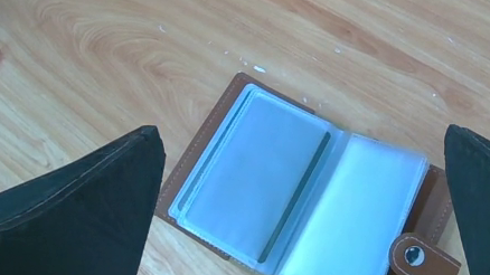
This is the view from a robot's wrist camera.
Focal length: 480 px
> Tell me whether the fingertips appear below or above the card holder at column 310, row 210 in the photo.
above
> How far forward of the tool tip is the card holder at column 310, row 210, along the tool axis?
~39 millimetres
